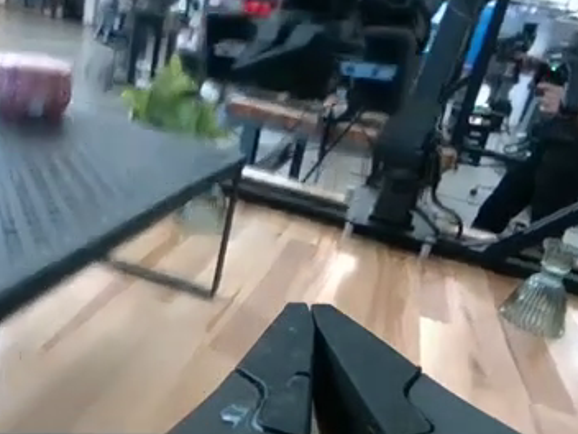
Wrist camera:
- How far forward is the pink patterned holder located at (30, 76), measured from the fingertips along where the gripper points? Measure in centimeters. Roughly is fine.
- 33 centimeters
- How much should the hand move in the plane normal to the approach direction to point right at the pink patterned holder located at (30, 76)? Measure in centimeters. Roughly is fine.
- left 19 centimeters and up 4 centimeters
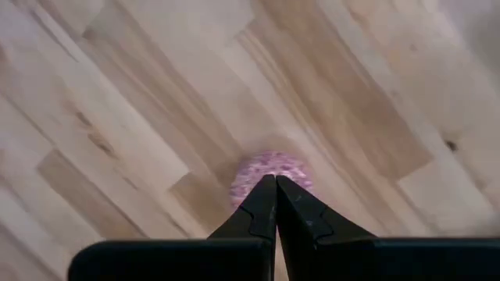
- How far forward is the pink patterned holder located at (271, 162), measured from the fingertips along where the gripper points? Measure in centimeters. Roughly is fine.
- 10 centimeters
